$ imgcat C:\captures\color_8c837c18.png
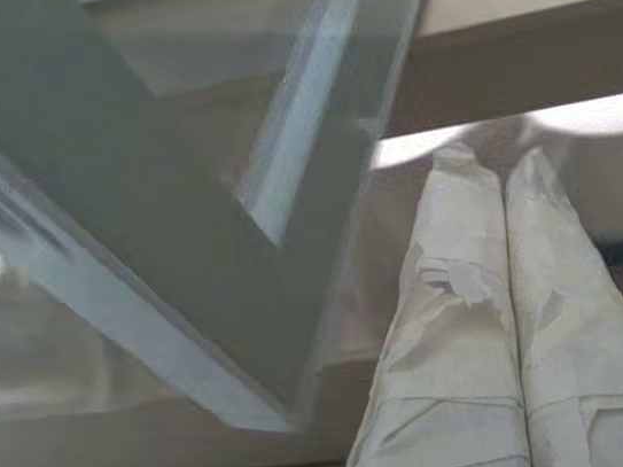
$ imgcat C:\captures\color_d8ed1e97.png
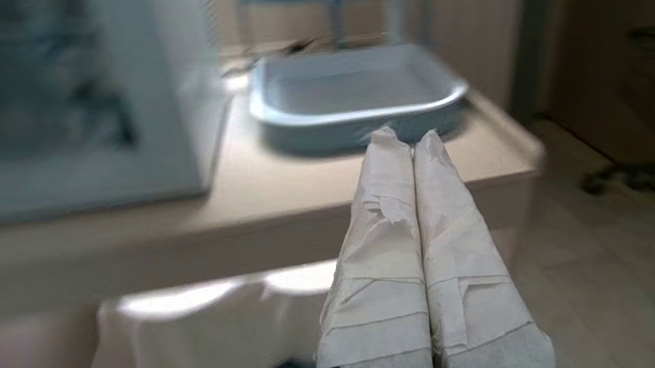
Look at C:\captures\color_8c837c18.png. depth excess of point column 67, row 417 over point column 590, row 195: 40.4 cm
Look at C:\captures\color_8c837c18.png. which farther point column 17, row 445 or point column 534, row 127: point column 17, row 445
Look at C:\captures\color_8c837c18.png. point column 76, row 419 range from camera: 118.8 cm
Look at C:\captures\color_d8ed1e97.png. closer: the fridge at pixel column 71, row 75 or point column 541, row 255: the fridge at pixel column 71, row 75
